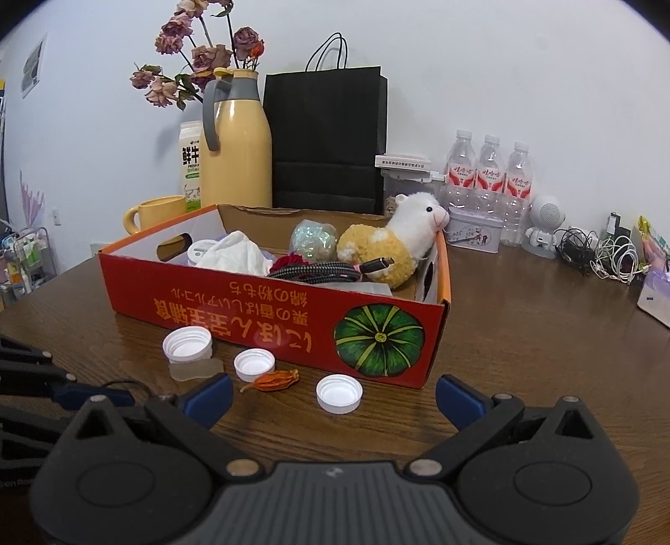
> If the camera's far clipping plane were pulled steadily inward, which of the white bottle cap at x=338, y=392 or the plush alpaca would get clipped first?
the plush alpaca
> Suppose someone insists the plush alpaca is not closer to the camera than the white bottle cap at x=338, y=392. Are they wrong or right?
right
